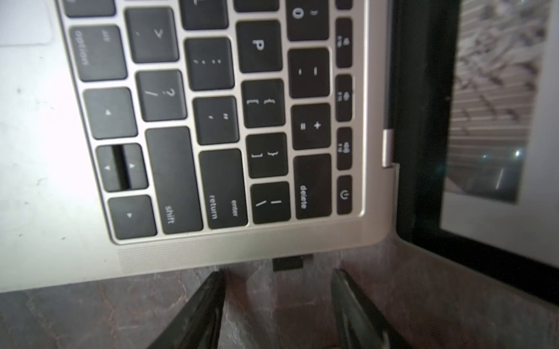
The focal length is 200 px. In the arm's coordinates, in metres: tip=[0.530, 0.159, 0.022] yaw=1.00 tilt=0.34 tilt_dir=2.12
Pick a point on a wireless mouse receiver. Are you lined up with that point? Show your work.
Wireless mouse receiver: at (287, 263)
Going straight down, the gripper lands at: (276, 275)
Gap right in the image: about 0.005 m
Gap up in the image: about 0.010 m
Image right, in the arm's axes = (cos(yaw), sin(yaw)) = (cos(1.00), sin(1.00)) = (0.540, 0.841)
Image up, in the arm's axes = (-sin(yaw), cos(yaw)) = (-0.841, 0.540)
Move = gap right * image right + gap up * image up = 0.005 * (0.540, 0.841) + 0.010 * (-0.841, 0.540) = (-0.006, 0.010) m
Target = tip + move = (0.530, 0.159) + (-0.006, 0.010) = (0.524, 0.169) m
Length of the move = sqrt((-0.006)^2 + 0.010^2) = 0.012 m
Lined up (within 0.02 m)? 0.012 < 0.02, so yes
